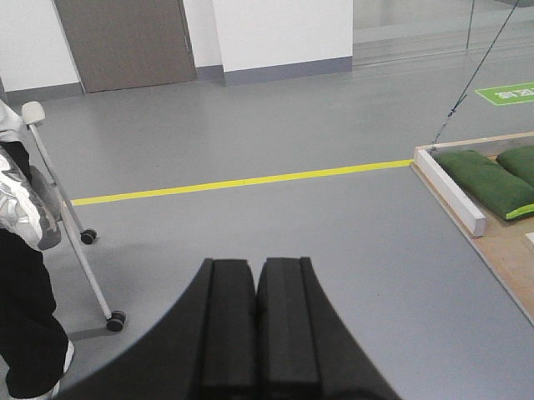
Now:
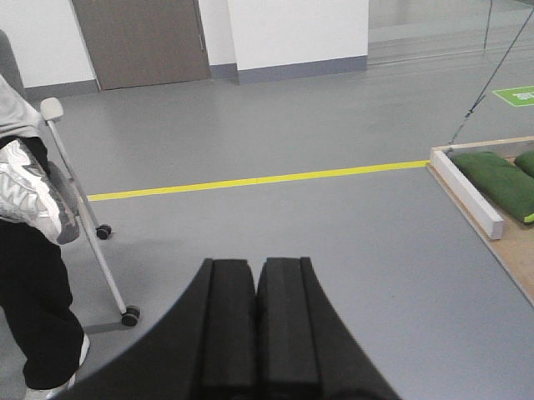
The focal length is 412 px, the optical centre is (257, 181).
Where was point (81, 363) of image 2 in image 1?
[65, 370]
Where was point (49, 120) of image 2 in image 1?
[31, 124]
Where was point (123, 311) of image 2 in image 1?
[109, 316]
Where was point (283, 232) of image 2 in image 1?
[270, 233]
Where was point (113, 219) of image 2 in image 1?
[98, 223]
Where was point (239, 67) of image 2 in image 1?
[226, 69]
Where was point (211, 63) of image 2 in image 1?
[197, 65]
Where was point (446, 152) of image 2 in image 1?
[430, 151]
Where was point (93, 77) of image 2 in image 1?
[78, 80]
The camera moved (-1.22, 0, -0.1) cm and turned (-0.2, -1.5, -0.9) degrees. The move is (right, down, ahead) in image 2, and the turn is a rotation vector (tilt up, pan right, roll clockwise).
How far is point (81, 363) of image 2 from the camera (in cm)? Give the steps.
In image 1: (65, 370)
Lens distortion: small
With the camera's turn undone = (65, 370) rotated by (0.2, 1.5, 0.9) degrees = (75, 363)
Parallax in x = 75 - 81 = -6 px, too small to triangulate
Estimated depth ≈ 120.8 cm
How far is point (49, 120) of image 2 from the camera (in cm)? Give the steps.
In image 1: (31, 124)
Lens distortion: small
With the camera's turn undone = (31, 124) rotated by (0.2, 1.5, 0.9) degrees = (46, 120)
Parallax in x = 46 - 49 = -3 px, too small to triangulate
Estimated depth ≈ 120.4 cm
